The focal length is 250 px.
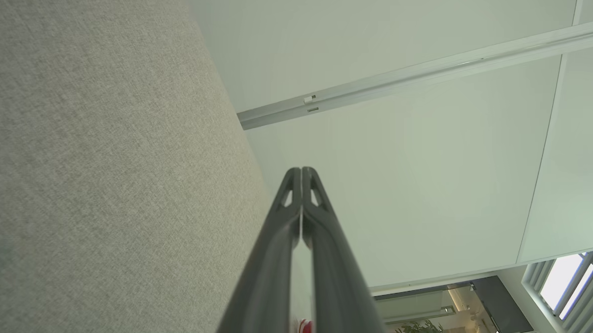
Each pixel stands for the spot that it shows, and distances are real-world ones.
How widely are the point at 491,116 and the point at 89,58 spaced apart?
861mm

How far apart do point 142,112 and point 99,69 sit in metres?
0.04

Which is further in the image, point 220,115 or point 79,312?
point 220,115

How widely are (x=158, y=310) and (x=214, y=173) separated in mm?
154

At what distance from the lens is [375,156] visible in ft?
2.47

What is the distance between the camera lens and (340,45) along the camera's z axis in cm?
59.5

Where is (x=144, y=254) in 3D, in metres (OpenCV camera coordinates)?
(-0.116, 0.067, 0.184)

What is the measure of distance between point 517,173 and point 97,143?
3.418ft

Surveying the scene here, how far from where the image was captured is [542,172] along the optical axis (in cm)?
77.2

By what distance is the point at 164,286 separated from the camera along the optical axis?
19.6 cm

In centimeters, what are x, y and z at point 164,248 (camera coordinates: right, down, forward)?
(-11.1, 6.9, 20.3)

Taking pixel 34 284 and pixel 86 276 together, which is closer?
pixel 34 284

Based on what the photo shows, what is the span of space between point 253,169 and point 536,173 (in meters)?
0.92

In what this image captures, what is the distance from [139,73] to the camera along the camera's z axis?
0.21 m

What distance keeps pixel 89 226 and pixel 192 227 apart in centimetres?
9.9

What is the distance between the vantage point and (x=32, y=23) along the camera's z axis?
0.13 metres

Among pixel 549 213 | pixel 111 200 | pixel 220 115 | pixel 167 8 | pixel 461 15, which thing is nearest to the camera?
pixel 111 200

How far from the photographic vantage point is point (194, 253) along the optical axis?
0.775 feet

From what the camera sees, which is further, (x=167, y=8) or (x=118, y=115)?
(x=167, y=8)

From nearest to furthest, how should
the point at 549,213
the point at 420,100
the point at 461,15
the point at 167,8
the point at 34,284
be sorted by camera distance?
the point at 34,284 → the point at 167,8 → the point at 461,15 → the point at 420,100 → the point at 549,213

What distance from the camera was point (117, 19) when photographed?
197 millimetres

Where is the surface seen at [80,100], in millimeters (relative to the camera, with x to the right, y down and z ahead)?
(-145, -45, 157)

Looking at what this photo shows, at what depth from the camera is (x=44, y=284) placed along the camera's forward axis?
0.12 m
